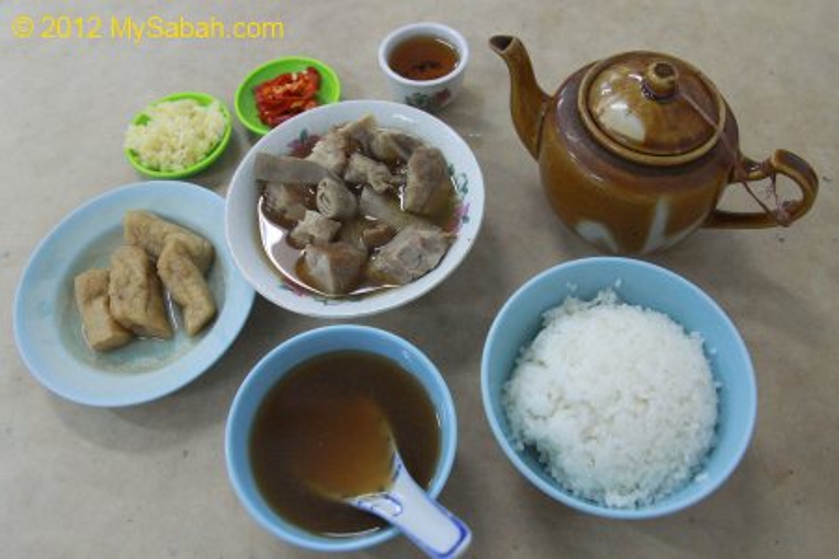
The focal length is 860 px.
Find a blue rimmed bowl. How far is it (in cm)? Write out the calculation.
Pixel: (642, 295)
Edge pixels: (498, 315), (754, 420)
Size in pixels = sqrt((754 - 498)**2 + (420 - 315)**2) = 277 px
True size ~ 13.7 cm
Depth = focal length * true size / size in pixels = 860 * 13.7 / 277 = 42.5 cm
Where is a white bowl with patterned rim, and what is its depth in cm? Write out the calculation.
Pixel: (319, 125)
Edge pixels: (232, 252), (476, 161)
Size in pixels = sqrt((476 - 232)**2 + (252 - 161)**2) = 260 px
True size ~ 15.0 cm
Depth = focal length * true size / size in pixels = 860 * 15.0 / 260 = 49.6 cm
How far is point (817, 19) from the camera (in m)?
0.625
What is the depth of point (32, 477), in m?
0.467
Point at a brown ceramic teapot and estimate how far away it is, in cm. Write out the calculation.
Pixel: (640, 151)
Edge pixels: (513, 99), (804, 211)
Size in pixels = sqrt((804 - 513)**2 + (211 - 99)**2) = 312 px
True size ~ 15.7 cm
Depth = focal length * true size / size in pixels = 860 * 15.7 / 312 = 43.3 cm
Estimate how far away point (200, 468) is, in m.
0.461
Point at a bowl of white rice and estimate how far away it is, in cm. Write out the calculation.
Pixel: (618, 388)
Edge pixels: (496, 319), (741, 457)
Size in pixels = sqrt((741 - 496)**2 + (457 - 319)**2) = 281 px
True size ~ 13.5 cm
Depth = focal length * true size / size in pixels = 860 * 13.5 / 281 = 41.3 cm
